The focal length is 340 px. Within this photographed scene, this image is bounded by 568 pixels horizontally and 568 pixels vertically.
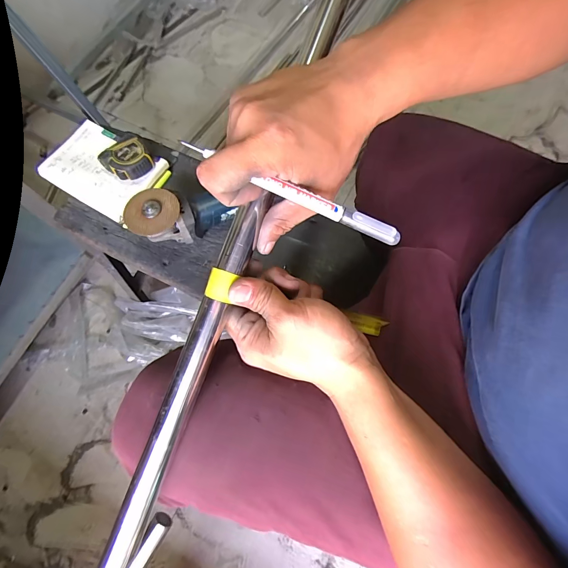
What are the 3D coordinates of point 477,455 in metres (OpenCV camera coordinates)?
(0.162, 0.144, 0.282)

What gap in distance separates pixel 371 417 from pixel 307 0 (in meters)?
1.717

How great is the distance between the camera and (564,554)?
0.239m

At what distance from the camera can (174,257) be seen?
1.982 feet

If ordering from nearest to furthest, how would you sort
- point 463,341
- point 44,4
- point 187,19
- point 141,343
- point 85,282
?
1. point 463,341
2. point 141,343
3. point 85,282
4. point 44,4
5. point 187,19

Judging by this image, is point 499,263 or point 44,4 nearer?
point 499,263

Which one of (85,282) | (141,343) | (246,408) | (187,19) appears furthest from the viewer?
(187,19)

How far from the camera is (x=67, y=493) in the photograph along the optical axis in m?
0.813

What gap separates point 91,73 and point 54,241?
815 millimetres

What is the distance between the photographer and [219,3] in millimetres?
1407

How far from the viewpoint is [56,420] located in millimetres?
870

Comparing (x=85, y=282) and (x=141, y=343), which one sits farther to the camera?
(x=85, y=282)

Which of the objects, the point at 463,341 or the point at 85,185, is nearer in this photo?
the point at 463,341

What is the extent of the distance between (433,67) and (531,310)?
0.191m

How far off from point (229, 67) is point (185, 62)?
169mm

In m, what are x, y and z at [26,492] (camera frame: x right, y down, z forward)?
(-0.623, 0.503, 0.812)

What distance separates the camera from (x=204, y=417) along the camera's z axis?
285 millimetres

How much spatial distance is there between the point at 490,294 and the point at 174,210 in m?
0.448

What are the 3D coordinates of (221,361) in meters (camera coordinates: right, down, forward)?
(-0.059, 0.073, 0.315)

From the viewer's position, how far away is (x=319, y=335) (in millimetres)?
255

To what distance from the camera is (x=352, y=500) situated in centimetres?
27.9

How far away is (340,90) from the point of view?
0.230m

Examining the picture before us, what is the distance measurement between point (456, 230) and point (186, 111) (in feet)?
3.897
